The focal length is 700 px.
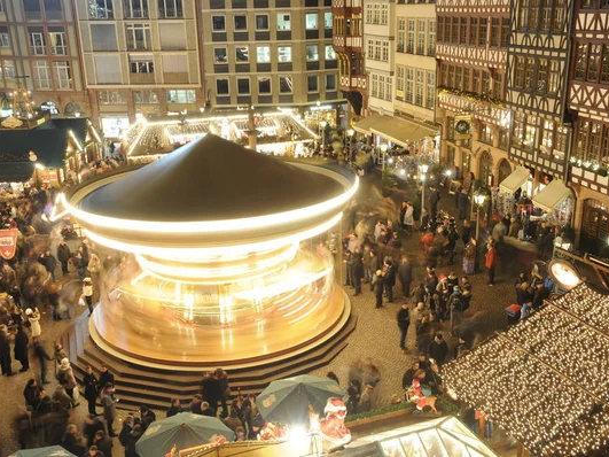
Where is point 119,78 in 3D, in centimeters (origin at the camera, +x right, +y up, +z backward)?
(-1296, 1051, -4908)

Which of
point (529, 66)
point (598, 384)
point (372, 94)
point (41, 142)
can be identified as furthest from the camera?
point (372, 94)

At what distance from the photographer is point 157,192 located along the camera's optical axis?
972cm

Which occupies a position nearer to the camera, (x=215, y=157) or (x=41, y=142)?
(x=215, y=157)

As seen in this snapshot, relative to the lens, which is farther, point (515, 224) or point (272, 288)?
point (515, 224)

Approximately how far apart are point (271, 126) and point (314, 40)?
17.3m

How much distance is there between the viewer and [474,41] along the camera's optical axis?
29099 mm

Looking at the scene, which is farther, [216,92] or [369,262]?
[216,92]

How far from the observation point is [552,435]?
21.4 ft

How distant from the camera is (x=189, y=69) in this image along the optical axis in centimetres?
4877

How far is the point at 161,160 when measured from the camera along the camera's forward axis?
1087 cm

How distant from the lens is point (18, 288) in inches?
768

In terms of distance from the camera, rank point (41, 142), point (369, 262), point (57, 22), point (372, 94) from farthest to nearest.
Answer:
1. point (57, 22)
2. point (372, 94)
3. point (41, 142)
4. point (369, 262)

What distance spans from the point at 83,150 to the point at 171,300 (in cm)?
2135

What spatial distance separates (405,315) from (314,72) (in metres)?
35.7

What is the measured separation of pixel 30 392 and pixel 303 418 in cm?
555

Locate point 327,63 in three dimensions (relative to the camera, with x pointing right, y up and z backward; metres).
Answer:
(1.63, 11.69, -49.66)

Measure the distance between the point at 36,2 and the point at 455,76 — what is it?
105ft

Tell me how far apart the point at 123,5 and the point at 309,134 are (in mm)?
21622

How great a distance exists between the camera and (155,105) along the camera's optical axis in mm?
49491

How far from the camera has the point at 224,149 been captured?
10124 mm

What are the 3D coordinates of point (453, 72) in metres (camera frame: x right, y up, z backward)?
(6.67, 6.95, -31.27)

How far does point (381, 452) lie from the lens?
6.68 meters
